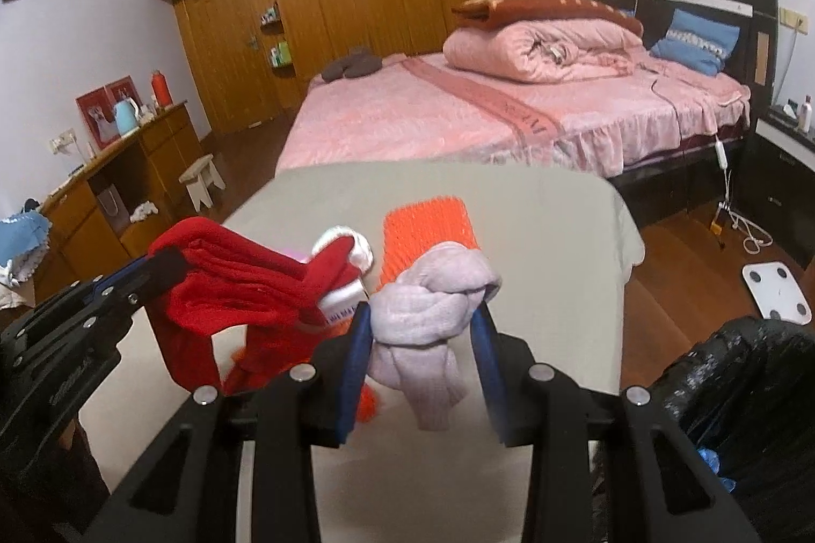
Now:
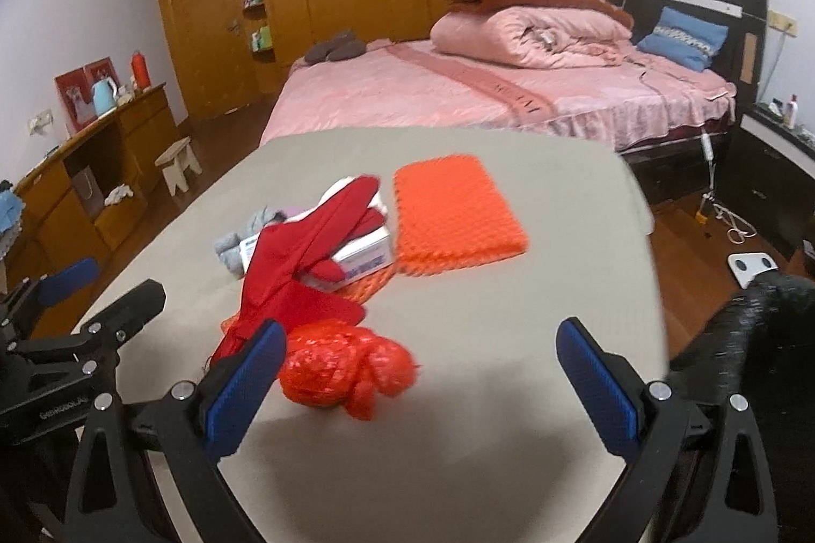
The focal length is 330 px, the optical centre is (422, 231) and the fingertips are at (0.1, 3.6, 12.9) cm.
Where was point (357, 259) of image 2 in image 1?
[338, 306]
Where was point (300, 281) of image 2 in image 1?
[292, 325]
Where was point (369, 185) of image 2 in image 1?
[345, 245]
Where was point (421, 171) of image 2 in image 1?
[408, 216]
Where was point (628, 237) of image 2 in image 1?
[605, 277]
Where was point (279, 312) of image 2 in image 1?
[276, 349]
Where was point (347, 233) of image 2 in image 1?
[327, 286]
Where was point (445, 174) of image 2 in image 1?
[429, 219]
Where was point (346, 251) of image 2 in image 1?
[328, 300]
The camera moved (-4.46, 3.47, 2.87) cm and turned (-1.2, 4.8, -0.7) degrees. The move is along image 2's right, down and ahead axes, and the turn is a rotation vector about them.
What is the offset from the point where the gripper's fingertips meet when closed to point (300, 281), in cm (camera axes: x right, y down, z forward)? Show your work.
Match in image 1: (292, 325)
Lens distortion: too large to triangulate
Depth by eye ≈ 19.1 cm
Right of the camera ≈ -7.5 cm
Down from the camera ≈ 3.1 cm
Offset = (right, down, depth) - fingertips = (-7.5, 3.1, 19.1) - (0.1, 3.6, 12.9) = (-7.6, -0.5, 6.2) cm
Between the fingers? no
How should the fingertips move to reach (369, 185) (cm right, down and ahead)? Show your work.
Match in image 1: (345, 245)
Lens distortion: small
With the camera's turn undone = (345, 245) rotated by (1.2, -4.8, 0.7) degrees = (315, 237)
Shift in x = 315 - 369 = -54 px
Pixels from centre = 315 - 422 = -107 px
Depth = (focal length · move right - pixels from centre · move ahead) / shift = (330 · (-4.46) - (-107) · 2.87) / (-54) = (-1471.8 - (-307.09)) / (-54) = -1164.71 / (-54) = 21.6 cm
Right of the camera = (x - centre x) · depth / focal length = (369 - 422) · 21.6 / 330 = -3.5 cm
Down from the camera = (y - centre y) · depth / focal length = (185 - 231) · 21.6 / 330 = -3.0 cm
Offset = (right, down, depth) - fingertips = (-3.5, -3.0, 21.6) - (0.1, 3.6, 12.9) = (-3.6, -6.6, 8.7) cm
Between the fingers? no
